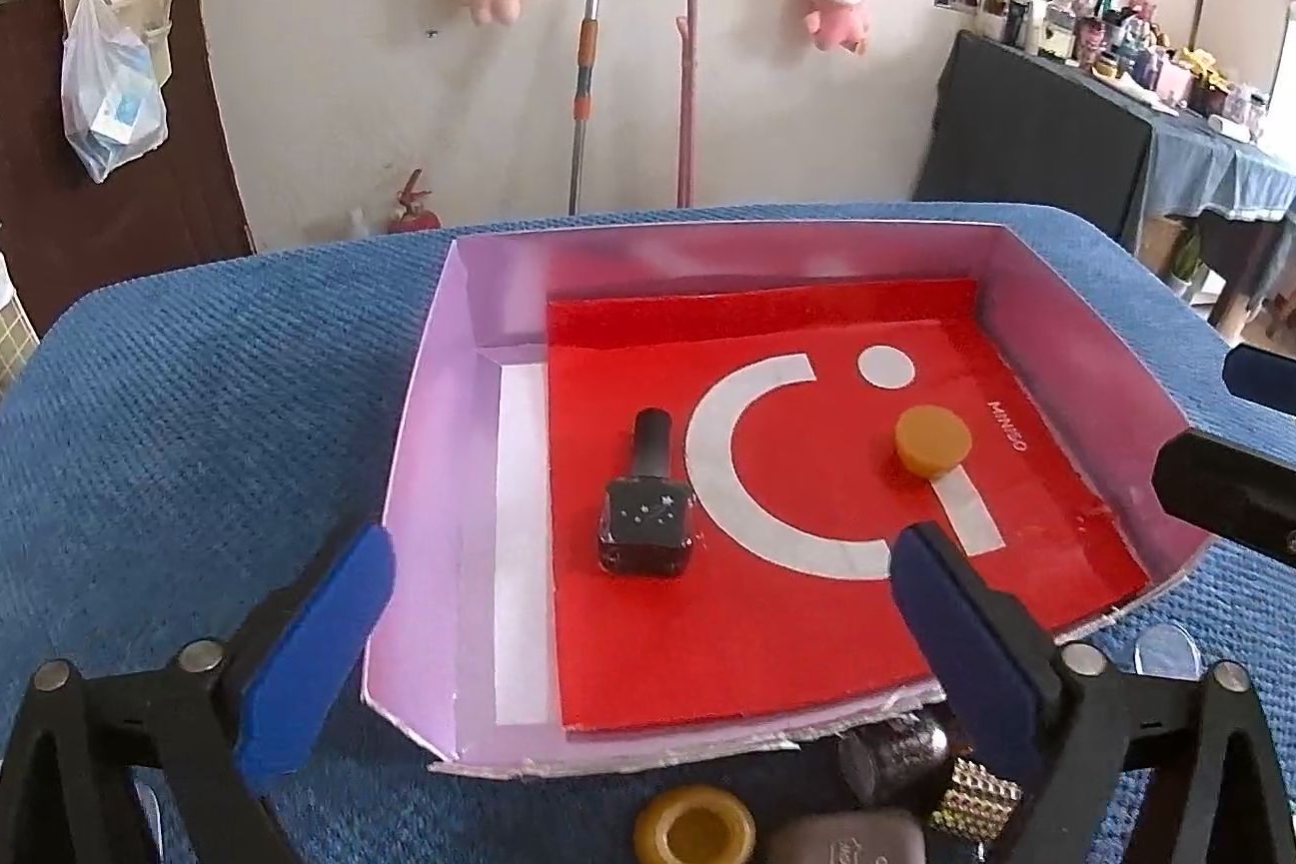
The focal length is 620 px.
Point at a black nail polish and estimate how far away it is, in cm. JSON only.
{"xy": [648, 517], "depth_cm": 22.3}
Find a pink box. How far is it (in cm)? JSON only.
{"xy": [434, 403], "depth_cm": 23.1}
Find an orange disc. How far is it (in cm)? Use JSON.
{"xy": [932, 440], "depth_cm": 25.7}
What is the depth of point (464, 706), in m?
0.180
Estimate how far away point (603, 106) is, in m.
1.321
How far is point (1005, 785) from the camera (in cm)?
13.2
